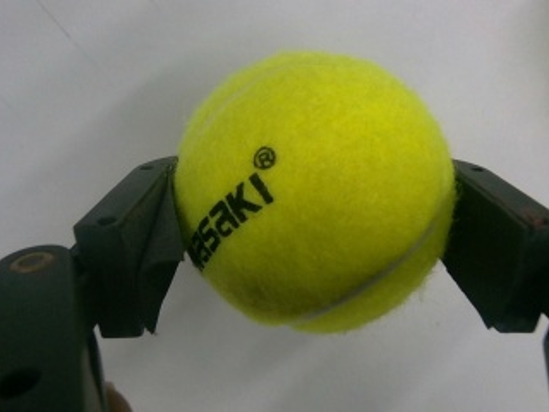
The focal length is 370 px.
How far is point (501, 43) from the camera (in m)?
0.165
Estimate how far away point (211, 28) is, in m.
0.138
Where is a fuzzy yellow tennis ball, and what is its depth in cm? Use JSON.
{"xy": [313, 181], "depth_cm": 7.5}
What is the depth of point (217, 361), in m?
0.153
